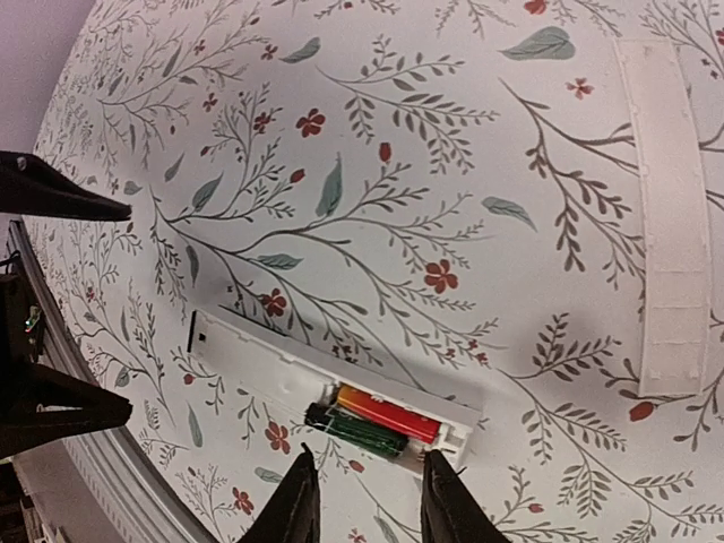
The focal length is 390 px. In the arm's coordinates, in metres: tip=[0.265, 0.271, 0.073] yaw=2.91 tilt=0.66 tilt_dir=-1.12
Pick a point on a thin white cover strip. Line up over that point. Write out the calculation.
Thin white cover strip: pixel (664, 130)
Going straight down, the gripper lands at: (425, 414)
Gap right in the picture ~ 0.102 m
Gap up in the picture ~ 0.106 m
Picture right, in the arm's axes = (cos(yaw), sin(yaw)) = (cos(2.91), sin(2.91)) = (-0.973, 0.230)
Picture up, in the arm's axes = (-sin(yaw), cos(yaw)) = (-0.230, -0.973)
Move = gap right * picture right + gap up * picture up = 0.102 * (-0.973, 0.230) + 0.106 * (-0.230, -0.973) = (-0.124, -0.080) m
Target = tip + move = (0.265, 0.271) + (-0.124, -0.080) = (0.141, 0.191) m
Distance to move = sqrt((-0.124)**2 + (-0.080)**2) = 0.148 m
Lined up before the move (within 0.02 m)? 0.148 >= 0.02, so no
